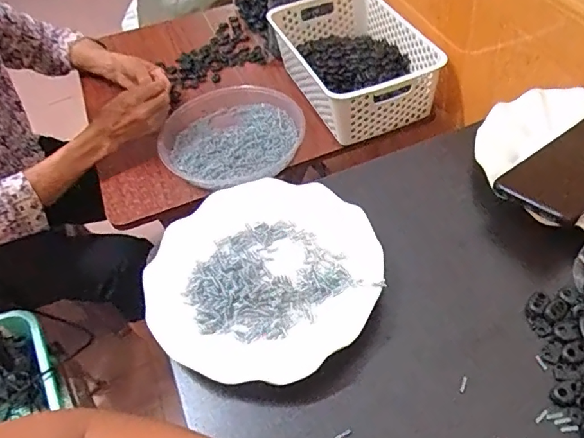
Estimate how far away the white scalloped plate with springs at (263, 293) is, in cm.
40.5
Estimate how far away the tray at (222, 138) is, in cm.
85.9
